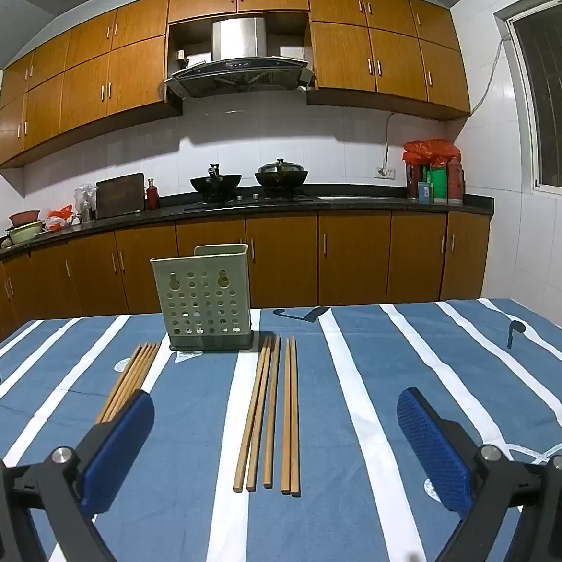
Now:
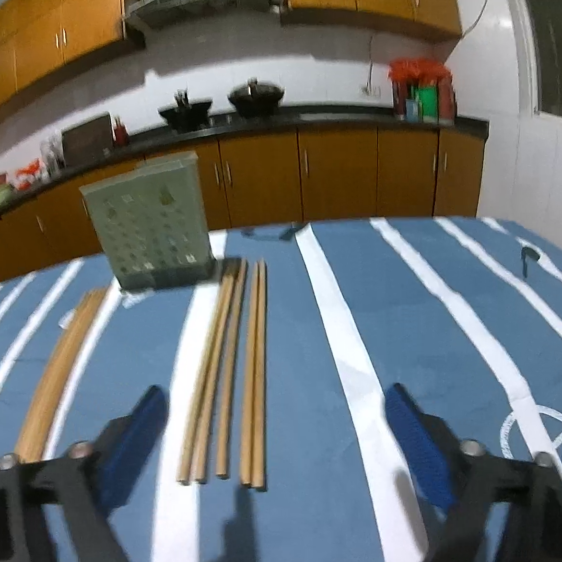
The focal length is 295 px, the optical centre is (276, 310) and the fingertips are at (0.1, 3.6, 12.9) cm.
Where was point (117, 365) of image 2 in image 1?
[175, 406]
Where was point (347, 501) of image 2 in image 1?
[358, 506]
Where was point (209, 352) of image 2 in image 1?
[255, 402]
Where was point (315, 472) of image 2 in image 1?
[335, 485]
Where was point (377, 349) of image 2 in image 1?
[381, 406]
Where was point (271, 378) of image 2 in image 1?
[302, 421]
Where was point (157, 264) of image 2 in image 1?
[207, 331]
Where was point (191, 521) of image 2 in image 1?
[242, 517]
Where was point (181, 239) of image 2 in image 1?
[230, 313]
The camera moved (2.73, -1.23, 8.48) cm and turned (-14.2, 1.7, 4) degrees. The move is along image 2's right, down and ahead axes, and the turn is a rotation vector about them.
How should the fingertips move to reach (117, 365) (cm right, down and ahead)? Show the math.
In image 1: (175, 406)
Lens distortion: too large to triangulate
Depth by eye: about 24.3 cm
Right of the camera: about -14.8 cm
Down from the camera: about 5.1 cm
From the fingertips = (right, down, depth) - fingertips = (-14.8, 5.1, 24.3) - (0.1, 3.6, 12.9) = (-14.9, 1.5, 11.4) cm
Would closing now pinch that exact spot? no
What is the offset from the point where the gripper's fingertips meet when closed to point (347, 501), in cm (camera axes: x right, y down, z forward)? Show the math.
In image 1: (358, 506)
Lens distortion: too large to triangulate
Depth by eye: about 14.1 cm
Right of the camera: about 4.1 cm
Down from the camera: about 11.1 cm
From the fingertips = (right, down, depth) - fingertips = (4.1, 11.1, 14.1) - (0.1, 3.6, 12.9) = (4.0, 7.5, 1.2) cm
Would closing now pinch that exact spot? no
